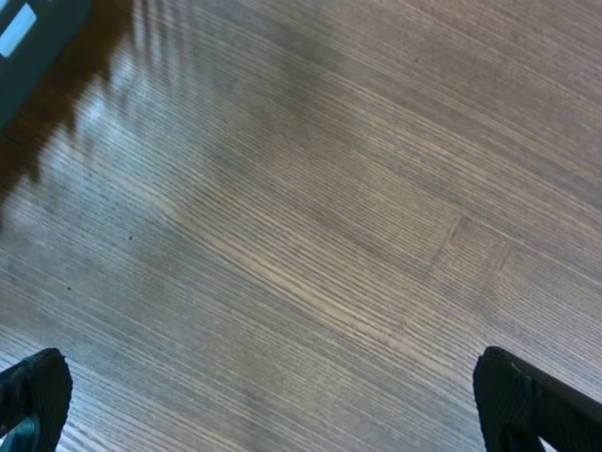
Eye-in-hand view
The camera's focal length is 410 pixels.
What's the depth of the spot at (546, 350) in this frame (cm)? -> 25.7 cm
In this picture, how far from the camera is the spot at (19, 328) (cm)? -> 22.1 cm
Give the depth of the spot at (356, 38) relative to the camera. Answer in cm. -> 27.1 cm
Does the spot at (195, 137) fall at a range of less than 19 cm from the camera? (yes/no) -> no
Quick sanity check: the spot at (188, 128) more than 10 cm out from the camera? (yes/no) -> yes
